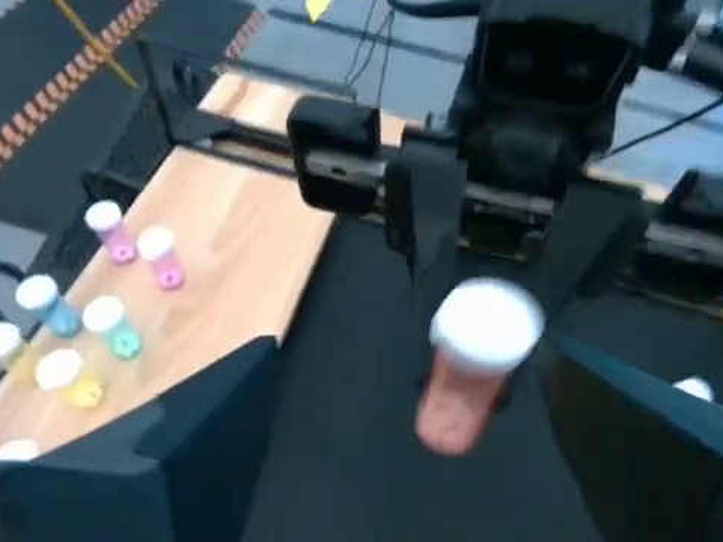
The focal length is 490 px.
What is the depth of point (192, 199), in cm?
50.0
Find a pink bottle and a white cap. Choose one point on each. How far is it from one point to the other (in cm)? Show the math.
Pink bottle: pixel (103, 217), depth ~ 40.5 cm
White cap: pixel (487, 321), depth ~ 13.5 cm
Offset across the image ~ 25.8 cm
Depth offset = 40.5 - 13.5 = 27.0 cm
Straight-line distance = sqrt(offset across the image**2 + depth offset**2) = sqrt(25.8**2 + 27.0**2) = 37.3 cm
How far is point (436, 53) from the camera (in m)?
2.23
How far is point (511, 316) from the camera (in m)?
0.14
